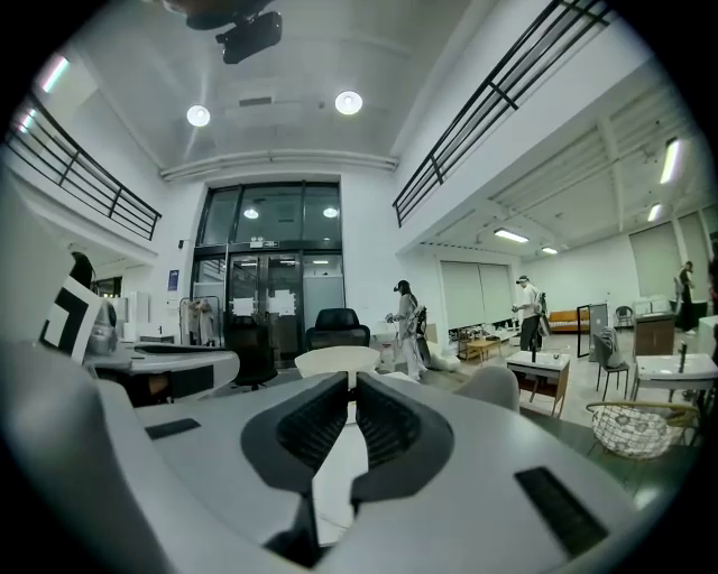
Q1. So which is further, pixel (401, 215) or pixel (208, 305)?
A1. Pixel (401, 215)

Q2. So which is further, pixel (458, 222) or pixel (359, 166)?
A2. Pixel (359, 166)

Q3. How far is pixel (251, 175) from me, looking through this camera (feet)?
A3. 10.5 feet

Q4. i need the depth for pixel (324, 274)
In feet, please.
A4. 11.8 feet

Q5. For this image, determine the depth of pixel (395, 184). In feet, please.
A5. 12.5 feet

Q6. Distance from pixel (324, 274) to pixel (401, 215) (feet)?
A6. 7.0 feet

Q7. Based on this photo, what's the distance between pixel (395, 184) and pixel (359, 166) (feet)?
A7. 3.3 feet

